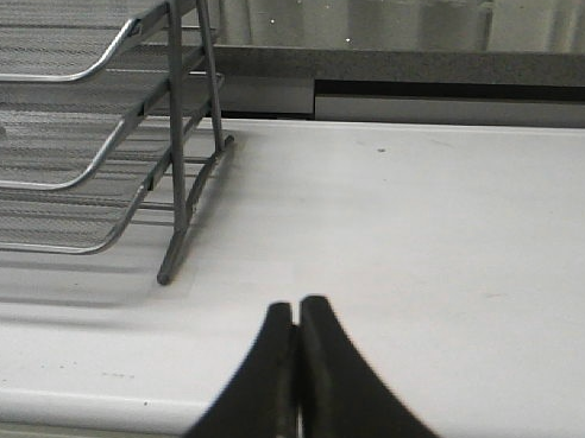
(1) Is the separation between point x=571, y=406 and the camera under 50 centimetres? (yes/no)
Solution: Yes.
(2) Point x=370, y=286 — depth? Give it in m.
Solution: 0.45 metres.
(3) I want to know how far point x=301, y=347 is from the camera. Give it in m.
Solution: 0.09 metres.
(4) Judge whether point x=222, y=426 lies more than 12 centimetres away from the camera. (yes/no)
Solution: No.
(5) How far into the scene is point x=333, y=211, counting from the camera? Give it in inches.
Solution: 22 inches.
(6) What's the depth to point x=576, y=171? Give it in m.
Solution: 0.63 metres.
